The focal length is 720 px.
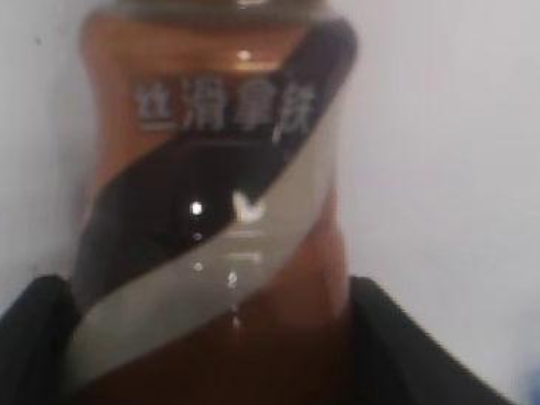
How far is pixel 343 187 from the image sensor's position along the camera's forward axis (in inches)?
5.52

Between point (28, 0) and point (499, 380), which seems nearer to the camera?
point (28, 0)

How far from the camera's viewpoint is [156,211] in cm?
8.7

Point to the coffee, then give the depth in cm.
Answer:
[212, 254], 8.7 cm

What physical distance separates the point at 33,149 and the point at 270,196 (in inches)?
2.34

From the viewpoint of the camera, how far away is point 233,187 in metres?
0.086

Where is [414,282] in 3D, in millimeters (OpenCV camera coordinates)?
(28, 15, 150)

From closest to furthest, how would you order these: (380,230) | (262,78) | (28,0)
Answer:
(262,78)
(28,0)
(380,230)

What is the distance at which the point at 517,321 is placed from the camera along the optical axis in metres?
0.157

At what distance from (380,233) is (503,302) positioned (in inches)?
1.20

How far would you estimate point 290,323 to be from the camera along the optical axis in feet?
0.303

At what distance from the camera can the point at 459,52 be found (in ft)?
0.436

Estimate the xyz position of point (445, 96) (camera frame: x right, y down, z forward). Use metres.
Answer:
(0.032, -0.020, 0.136)

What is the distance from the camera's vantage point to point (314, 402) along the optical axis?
97 millimetres

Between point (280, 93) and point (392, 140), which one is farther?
point (392, 140)

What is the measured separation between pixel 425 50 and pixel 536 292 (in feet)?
0.184

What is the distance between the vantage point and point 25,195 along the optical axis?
0.131 m

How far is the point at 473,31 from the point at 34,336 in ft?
0.296
